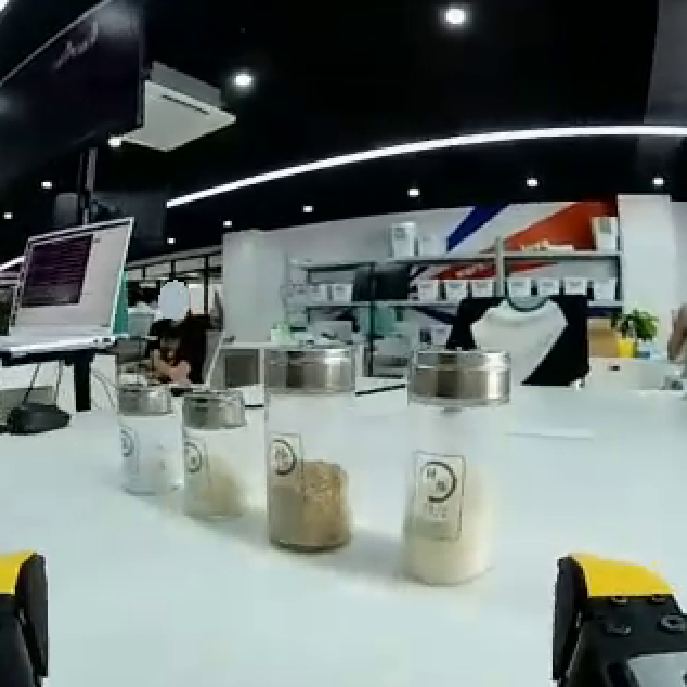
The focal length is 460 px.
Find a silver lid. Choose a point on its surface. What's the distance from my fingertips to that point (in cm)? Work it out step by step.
Where the fingertips would meet: at (339, 543), depth ≈ 12.8 cm
Silver lid: at (447, 378), depth ≈ 20.4 cm
Ahead = object depth − fingertip depth = 20.4 − 12.8 = 7.6 cm
Right of the fingertips ≈ 5.6 cm
Down from the fingertips ≈ -4.6 cm
Total distance = √(ahead² + right² + down²) = √(7.6² + 5.6² + (-4.6)²) = 10.5 cm
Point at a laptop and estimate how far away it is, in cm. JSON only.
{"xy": [72, 269], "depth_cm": 86.8}
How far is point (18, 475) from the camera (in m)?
0.359
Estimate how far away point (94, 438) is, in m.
0.525
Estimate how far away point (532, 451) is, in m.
0.458
